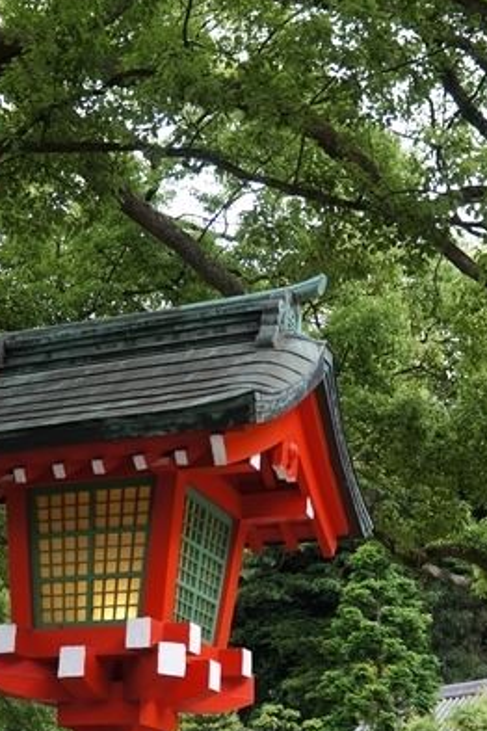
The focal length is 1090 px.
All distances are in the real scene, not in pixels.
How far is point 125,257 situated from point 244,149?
8.06ft

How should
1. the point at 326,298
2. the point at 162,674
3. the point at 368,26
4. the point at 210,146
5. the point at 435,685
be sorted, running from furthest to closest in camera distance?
the point at 435,685
the point at 326,298
the point at 210,146
the point at 368,26
the point at 162,674

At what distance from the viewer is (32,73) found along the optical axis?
8662mm

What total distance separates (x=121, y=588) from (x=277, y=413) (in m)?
1.27

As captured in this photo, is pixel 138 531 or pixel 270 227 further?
pixel 270 227

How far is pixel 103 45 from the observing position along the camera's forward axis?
353 inches

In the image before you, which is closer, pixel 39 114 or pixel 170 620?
pixel 170 620

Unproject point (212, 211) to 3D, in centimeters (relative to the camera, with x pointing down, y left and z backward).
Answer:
(-192, 38, -1384)

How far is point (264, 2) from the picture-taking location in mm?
9862

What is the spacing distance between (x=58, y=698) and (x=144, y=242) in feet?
24.2

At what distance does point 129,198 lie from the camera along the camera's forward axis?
10.7m

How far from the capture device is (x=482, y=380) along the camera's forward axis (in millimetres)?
13110

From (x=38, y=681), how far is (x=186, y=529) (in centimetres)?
113

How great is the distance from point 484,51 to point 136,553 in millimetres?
5572

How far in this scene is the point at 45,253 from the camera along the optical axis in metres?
13.1

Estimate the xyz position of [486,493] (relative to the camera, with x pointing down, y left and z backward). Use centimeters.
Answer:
(151, -286, -1272)

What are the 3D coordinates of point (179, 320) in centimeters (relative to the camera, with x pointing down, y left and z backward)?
(-28, 40, -689)

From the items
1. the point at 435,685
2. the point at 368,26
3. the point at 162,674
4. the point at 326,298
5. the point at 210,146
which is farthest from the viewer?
the point at 435,685

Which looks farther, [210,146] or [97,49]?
[210,146]

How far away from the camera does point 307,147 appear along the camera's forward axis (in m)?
10.7

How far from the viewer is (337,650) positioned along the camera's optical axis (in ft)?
91.0

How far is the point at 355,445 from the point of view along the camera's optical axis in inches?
503

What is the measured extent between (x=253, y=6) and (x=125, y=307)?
13.1 feet
